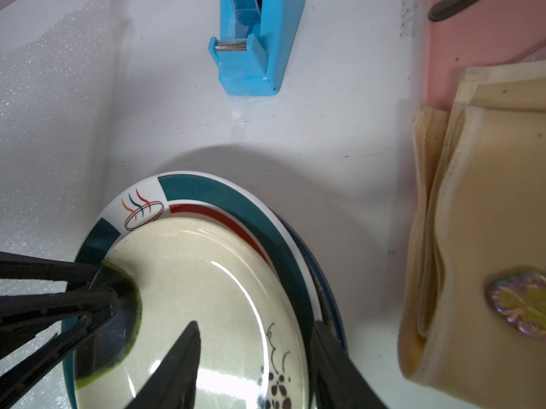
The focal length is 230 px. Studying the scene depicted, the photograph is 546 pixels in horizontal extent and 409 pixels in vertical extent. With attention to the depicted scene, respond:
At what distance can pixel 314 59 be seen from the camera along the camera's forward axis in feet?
0.59

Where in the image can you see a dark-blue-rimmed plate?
(302, 241)

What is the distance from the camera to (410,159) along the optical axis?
5.87 inches

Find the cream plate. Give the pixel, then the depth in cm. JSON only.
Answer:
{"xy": [200, 276], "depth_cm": 13.6}

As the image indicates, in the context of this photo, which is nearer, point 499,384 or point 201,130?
point 499,384

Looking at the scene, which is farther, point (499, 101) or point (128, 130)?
point (128, 130)

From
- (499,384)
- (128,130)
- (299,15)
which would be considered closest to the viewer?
(499,384)

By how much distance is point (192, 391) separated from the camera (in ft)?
0.27

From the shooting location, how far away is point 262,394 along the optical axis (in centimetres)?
11.8

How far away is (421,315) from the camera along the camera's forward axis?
117 millimetres

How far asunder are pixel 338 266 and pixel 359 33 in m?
0.15

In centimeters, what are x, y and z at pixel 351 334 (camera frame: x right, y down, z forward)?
(4.6, 7.3, 14.2)

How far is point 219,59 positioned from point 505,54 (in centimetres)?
17.2

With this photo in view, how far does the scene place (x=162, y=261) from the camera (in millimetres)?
139

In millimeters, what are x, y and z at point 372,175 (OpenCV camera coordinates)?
(63, -17, 153)

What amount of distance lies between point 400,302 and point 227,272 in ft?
0.33

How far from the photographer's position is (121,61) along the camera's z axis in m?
0.25

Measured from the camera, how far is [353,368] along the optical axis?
7.2cm

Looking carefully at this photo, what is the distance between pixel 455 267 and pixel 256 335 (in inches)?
4.02

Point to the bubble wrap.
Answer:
[36,106]
